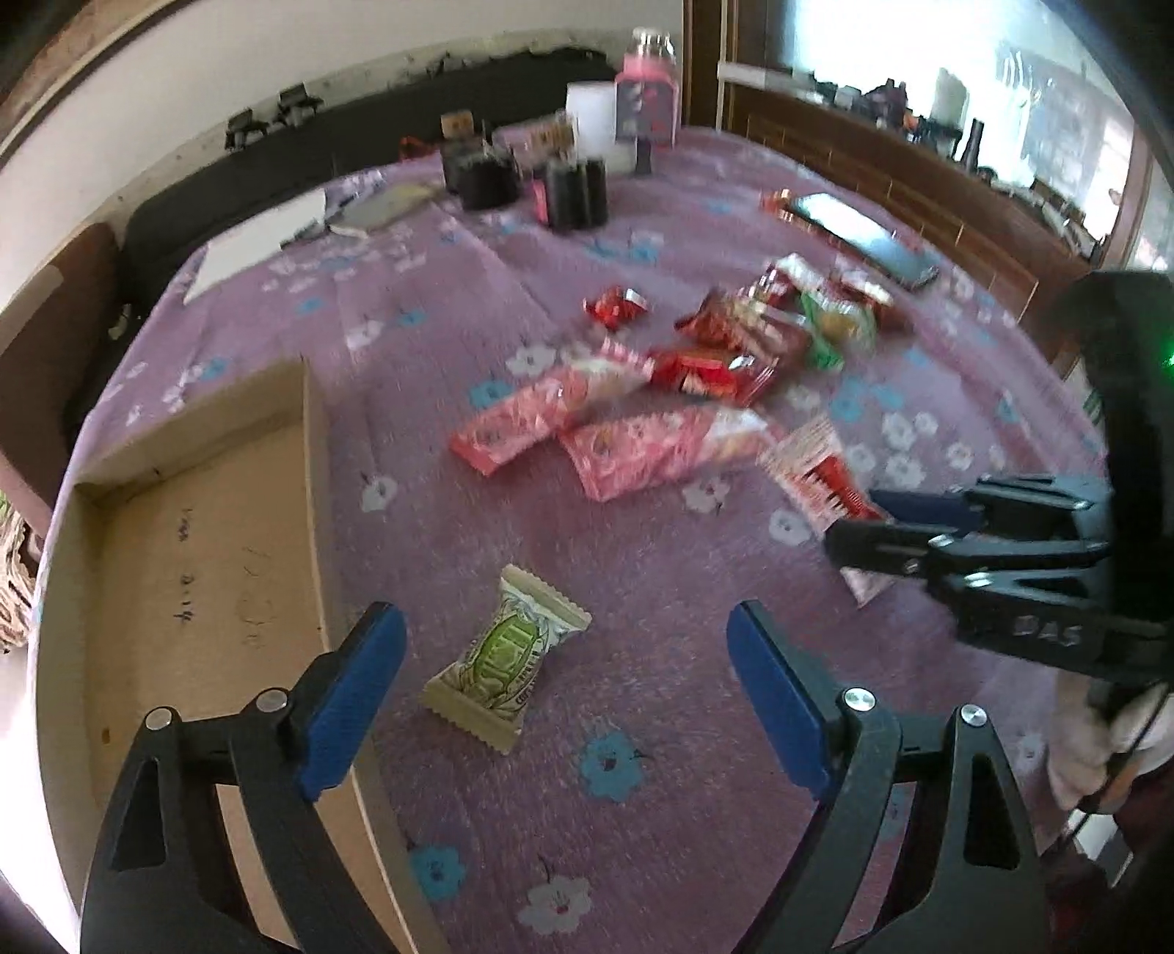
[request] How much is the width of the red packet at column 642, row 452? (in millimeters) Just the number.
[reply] 29
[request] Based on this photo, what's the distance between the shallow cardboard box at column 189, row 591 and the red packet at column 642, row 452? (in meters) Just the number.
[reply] 0.22
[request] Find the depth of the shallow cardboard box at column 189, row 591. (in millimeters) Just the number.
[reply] 156
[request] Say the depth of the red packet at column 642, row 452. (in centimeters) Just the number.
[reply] 18
